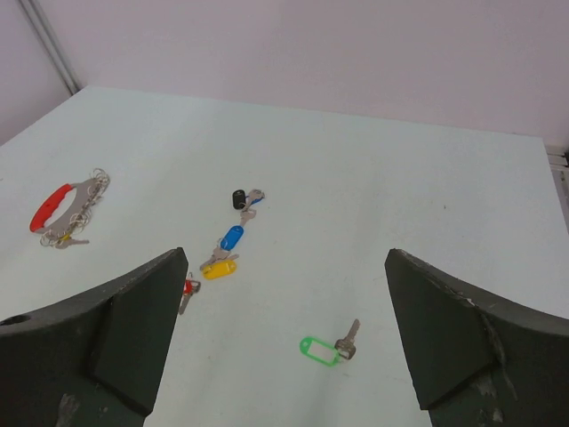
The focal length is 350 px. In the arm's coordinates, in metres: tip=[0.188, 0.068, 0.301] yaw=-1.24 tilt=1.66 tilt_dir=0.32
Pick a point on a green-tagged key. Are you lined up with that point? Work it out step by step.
Green-tagged key: at (318, 350)
Where the gripper would land, going straight down: below the image
Gap right in the image: about 0.014 m
Gap up in the image: about 0.082 m
Image right, in the arm's axes = (cos(yaw), sin(yaw)) = (cos(-1.24), sin(-1.24)) = (0.325, -0.946)
Image up, in the arm's axes = (-sin(yaw), cos(yaw)) = (0.946, 0.325)
Move = gap right * image right + gap up * image up = 0.014 * (0.325, -0.946) + 0.082 * (0.946, 0.325) = (0.082, 0.013) m
New position = tip + move = (0.188, 0.068) + (0.082, 0.013) = (0.270, 0.081) m
Distance to move = sqrt(0.082^2 + 0.013^2) = 0.083 m
Lined up (within 0.02 m)? 0.083 >= 0.02, so no
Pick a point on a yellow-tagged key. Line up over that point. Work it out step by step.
Yellow-tagged key: at (226, 267)
Where the gripper would land, going straight down: below the image
Gap right in the image: about -0.109 m
Gap up in the image: about 0.201 m
Image right, in the arm's axes = (cos(yaw), sin(yaw)) = (cos(-1.24), sin(-1.24)) = (0.325, -0.946)
Image up, in the arm's axes = (-sin(yaw), cos(yaw)) = (0.946, 0.325)
Move = gap right * image right + gap up * image up = -0.109 * (0.325, -0.946) + 0.201 * (0.946, 0.325) = (0.155, 0.168) m
New position = tip + move = (0.188, 0.068) + (0.155, 0.168) = (0.343, 0.236) m
Distance to move = sqrt(0.155^2 + 0.168^2) = 0.229 m
Lined up before the move (within 0.02 m)? 0.229 >= 0.02, so no
